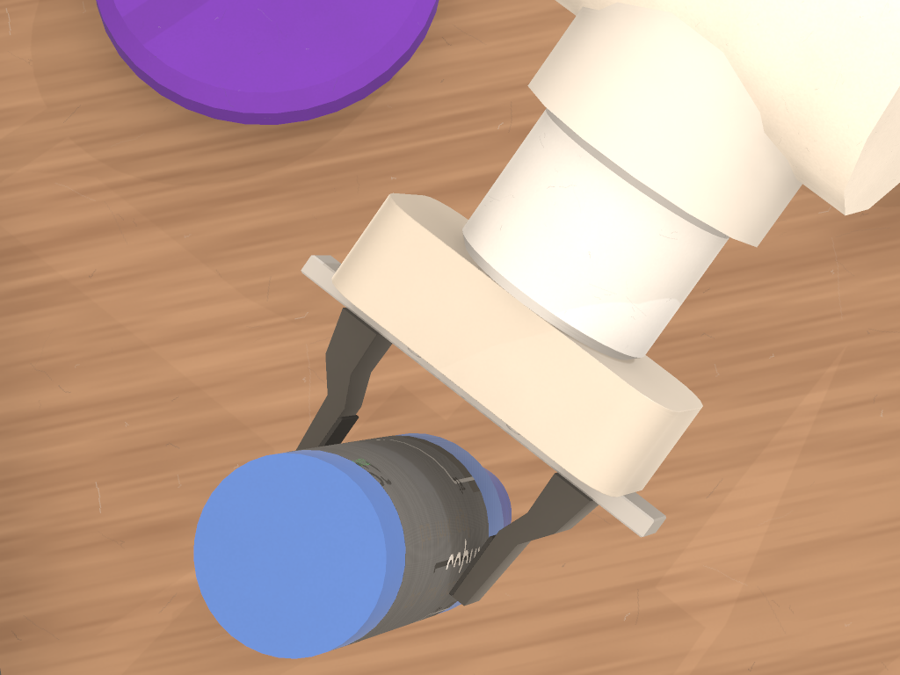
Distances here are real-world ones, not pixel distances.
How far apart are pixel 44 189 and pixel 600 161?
0.274 m

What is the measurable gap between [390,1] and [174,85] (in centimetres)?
7.6

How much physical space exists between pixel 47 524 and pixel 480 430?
138 millimetres

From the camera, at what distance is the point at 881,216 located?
3.296ft

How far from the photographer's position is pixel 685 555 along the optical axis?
3.144 ft

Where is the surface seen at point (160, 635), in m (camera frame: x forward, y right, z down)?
(0.948, -0.089, 0.091)

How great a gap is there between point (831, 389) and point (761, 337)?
0.092 ft

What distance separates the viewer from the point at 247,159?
101.3 centimetres

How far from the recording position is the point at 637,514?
815mm

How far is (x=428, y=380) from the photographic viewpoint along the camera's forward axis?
98.1 cm

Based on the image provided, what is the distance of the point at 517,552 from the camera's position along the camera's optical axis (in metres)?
0.835

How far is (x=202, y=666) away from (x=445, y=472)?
0.147m

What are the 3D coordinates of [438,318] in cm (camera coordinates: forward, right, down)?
(81.1, -0.3, -0.5)

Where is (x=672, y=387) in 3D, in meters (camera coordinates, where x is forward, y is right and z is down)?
(0.830, 0.060, 0.013)

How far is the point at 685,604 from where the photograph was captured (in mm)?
952

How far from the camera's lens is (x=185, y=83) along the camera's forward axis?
39.58 inches

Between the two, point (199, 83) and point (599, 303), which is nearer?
point (599, 303)

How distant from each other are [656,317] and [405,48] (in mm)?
232

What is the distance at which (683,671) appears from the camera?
943 mm

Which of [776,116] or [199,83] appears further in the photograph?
[199,83]
